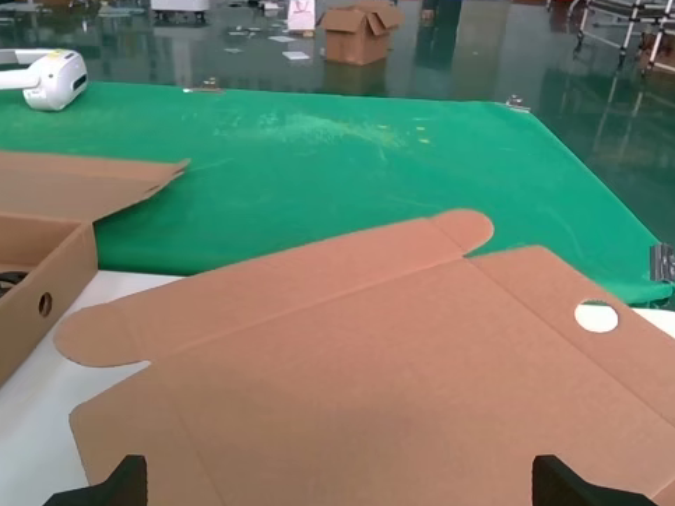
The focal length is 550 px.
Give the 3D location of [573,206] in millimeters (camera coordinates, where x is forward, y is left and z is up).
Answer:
(623, -263, 52)

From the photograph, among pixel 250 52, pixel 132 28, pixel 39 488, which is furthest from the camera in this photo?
pixel 132 28

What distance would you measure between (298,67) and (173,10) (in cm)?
183.5

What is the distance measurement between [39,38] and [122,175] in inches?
164.62

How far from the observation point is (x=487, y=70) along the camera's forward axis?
3.726 metres

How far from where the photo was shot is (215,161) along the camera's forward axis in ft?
2.213

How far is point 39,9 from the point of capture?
4801 millimetres

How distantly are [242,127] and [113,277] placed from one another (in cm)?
37.0

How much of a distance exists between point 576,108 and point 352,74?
1339 millimetres

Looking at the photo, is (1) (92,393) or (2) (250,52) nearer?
(1) (92,393)

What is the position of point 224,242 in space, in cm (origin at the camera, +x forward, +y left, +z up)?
(51.2, 10.7, 1.0)

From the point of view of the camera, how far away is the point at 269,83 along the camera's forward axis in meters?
3.258

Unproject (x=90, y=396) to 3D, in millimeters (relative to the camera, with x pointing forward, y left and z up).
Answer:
(355, 165, -96)

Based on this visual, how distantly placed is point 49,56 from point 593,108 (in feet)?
10.363

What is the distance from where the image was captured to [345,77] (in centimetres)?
339.9

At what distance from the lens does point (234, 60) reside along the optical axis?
11.961 feet

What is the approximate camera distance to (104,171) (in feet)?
2.061

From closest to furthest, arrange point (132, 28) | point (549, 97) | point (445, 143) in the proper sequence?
point (445, 143) < point (549, 97) < point (132, 28)

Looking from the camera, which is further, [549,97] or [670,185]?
[549,97]

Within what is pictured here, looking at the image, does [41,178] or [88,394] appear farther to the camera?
[41,178]

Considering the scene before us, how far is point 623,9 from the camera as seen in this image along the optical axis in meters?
4.074

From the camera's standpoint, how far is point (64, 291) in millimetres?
423

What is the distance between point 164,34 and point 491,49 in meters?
2.540
